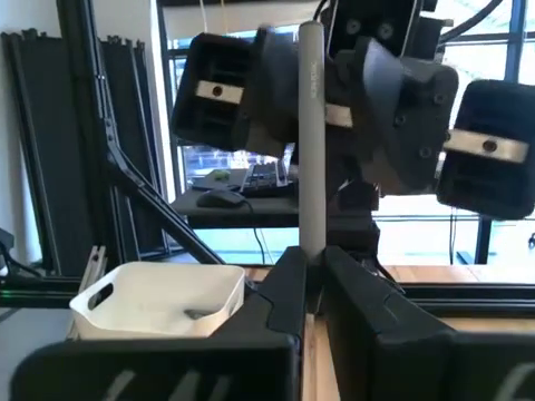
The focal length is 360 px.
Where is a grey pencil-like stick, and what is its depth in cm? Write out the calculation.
Location: (311, 133)
Edges: (310, 21), (313, 258)
Apparent span = sqrt((313 - 310)**2 + (258 - 21)**2) = 237 px
Physical span ~ 7.0 cm
Distance from the camera = focal length * physical span / apparent span = 360 * 7.0 / 237 = 10.6 cm
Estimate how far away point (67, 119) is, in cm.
250.9
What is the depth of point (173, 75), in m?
3.31
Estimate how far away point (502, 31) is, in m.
3.16
